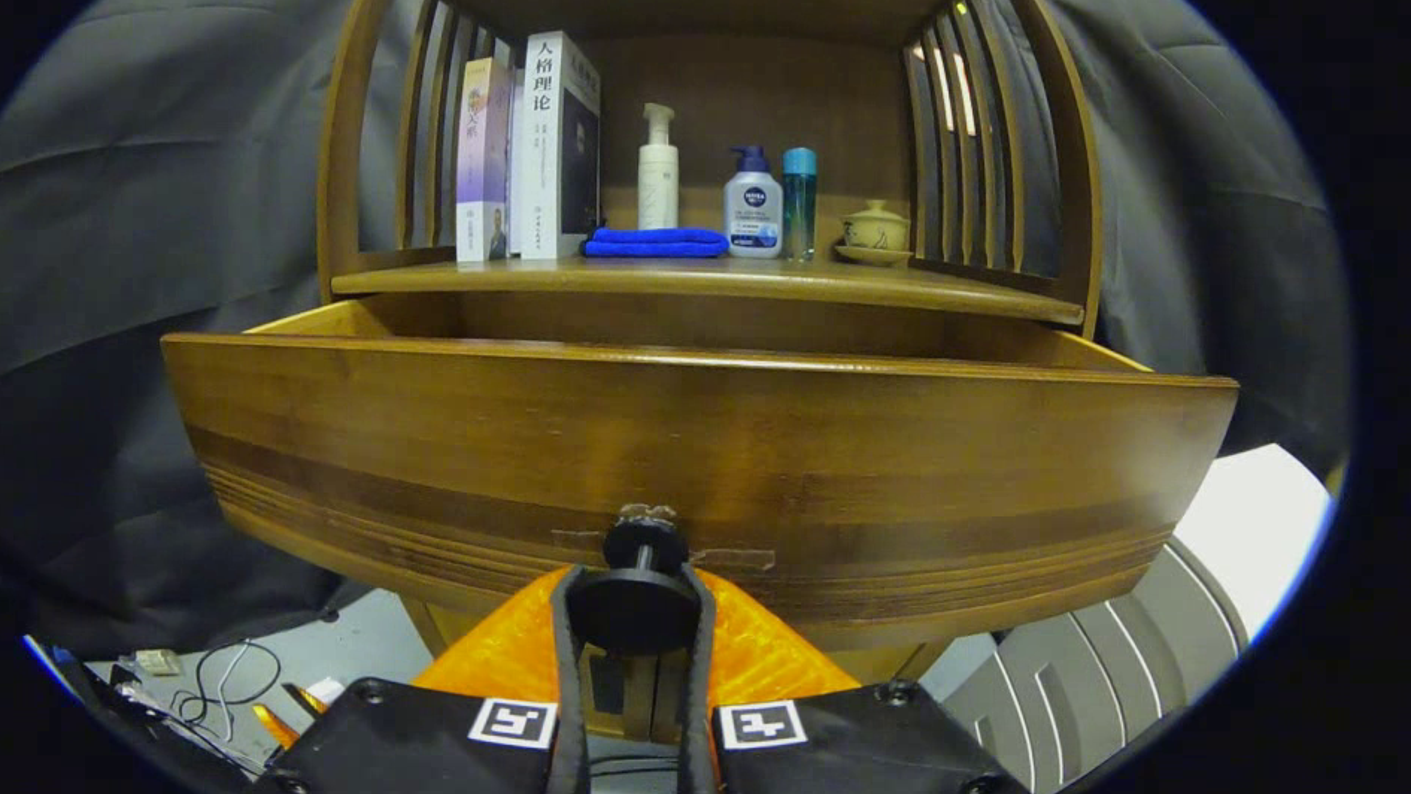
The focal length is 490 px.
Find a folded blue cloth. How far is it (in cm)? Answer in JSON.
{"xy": [657, 245], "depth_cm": 43.7}
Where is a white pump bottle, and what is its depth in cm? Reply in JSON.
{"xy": [657, 170], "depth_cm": 46.9}
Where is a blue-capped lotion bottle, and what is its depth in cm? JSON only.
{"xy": [752, 208], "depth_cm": 46.5}
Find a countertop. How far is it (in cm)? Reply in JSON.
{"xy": [709, 276], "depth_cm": 26.9}
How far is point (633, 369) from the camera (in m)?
0.14
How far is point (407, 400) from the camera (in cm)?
15.7
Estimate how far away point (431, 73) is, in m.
0.38
